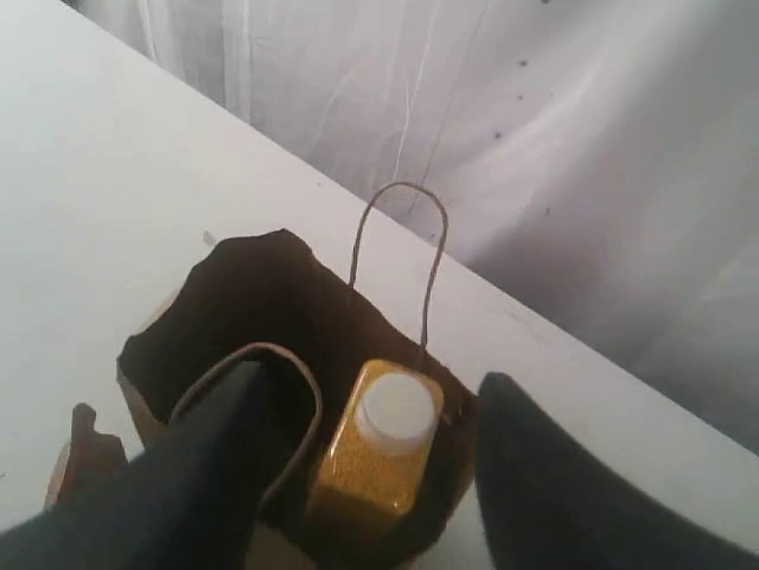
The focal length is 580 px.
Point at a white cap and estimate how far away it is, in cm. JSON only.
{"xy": [396, 418], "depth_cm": 31.6}
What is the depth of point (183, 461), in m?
0.079
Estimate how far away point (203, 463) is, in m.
0.078
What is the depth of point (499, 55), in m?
0.721
